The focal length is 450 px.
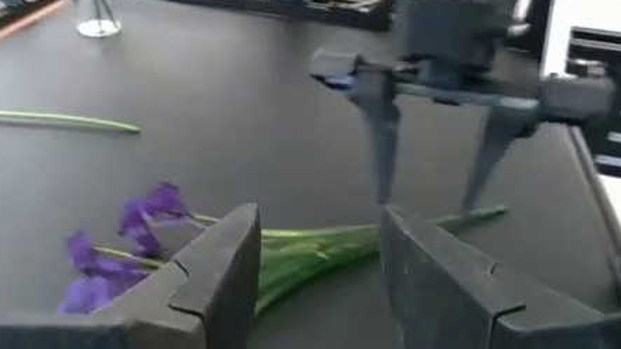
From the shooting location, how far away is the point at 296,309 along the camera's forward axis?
307 mm

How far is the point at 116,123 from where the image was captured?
1.447ft

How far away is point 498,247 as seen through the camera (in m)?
0.37

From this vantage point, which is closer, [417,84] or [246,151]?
[417,84]

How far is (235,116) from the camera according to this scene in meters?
0.47

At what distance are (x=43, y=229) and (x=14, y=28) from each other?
0.42m

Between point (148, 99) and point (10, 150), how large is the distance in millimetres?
144

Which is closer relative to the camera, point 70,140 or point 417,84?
point 417,84

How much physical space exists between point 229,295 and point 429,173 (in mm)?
375

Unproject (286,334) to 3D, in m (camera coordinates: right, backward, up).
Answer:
(-0.016, -0.292, -0.101)

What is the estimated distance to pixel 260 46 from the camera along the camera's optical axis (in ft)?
1.99

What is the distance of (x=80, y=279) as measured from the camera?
0.30 meters

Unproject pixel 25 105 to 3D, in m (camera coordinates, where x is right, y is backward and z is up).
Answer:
(-0.306, -0.462, 0.074)

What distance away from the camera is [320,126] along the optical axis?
0.47m

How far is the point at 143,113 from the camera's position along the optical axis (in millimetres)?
463

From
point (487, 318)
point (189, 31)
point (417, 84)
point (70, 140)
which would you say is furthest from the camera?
point (189, 31)

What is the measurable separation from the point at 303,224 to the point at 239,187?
0.221 feet

